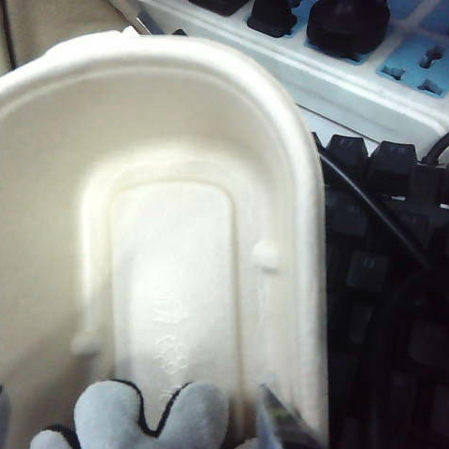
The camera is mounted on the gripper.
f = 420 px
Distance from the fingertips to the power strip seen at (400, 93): 19 cm.
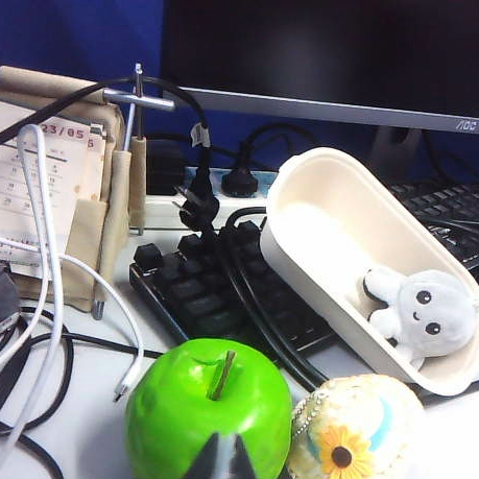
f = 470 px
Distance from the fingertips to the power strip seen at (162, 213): 38 cm.
